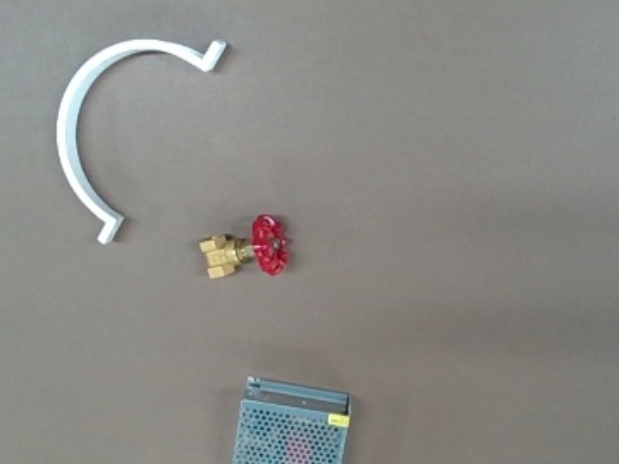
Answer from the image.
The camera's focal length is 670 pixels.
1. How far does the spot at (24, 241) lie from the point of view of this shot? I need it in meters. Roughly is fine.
0.61
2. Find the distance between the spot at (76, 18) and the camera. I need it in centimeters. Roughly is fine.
58
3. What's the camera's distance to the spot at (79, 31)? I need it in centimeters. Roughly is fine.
58
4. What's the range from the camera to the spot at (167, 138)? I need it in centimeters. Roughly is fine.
59
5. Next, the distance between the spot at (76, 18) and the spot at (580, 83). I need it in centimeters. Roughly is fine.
43
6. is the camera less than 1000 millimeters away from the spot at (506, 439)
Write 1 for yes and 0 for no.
1
